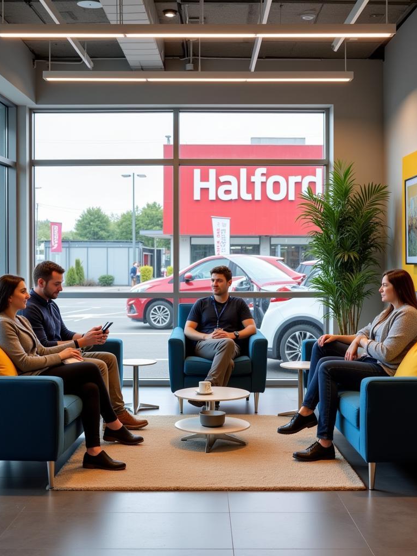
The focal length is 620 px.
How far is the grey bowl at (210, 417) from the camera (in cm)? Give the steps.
Opposite edges: (199, 418), (225, 418)
True size ≈ 17.9 cm
Size in the image = 225 - 199 = 26 px
Distance = focal length × true size / size in the image = 620 × 17.9 / 26 = 426.8 cm
